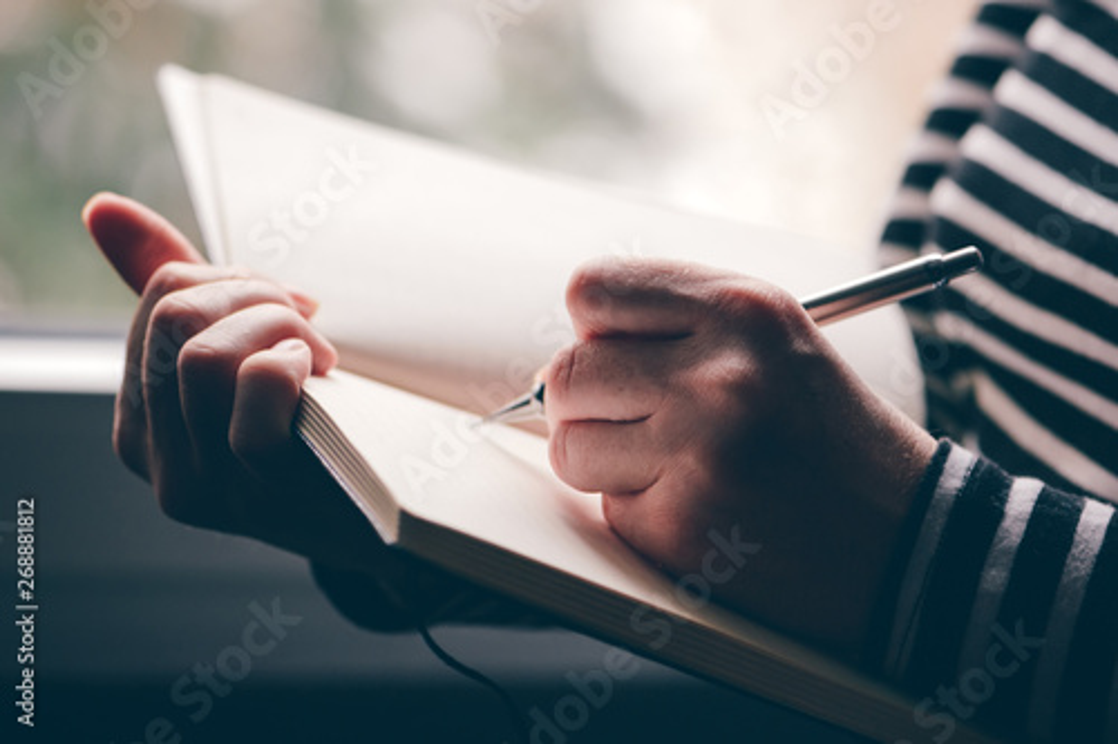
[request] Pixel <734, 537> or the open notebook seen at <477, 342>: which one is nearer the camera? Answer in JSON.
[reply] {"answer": "pixel <734, 537>"}
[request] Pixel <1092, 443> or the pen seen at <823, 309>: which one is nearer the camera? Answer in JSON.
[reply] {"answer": "pen seen at <823, 309>"}
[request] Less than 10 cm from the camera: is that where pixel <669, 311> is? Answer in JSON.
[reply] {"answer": false}
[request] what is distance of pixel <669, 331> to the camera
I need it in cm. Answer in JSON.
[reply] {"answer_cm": 29.7}
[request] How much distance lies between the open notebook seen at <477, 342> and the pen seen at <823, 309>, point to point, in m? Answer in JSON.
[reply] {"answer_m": 0.097}
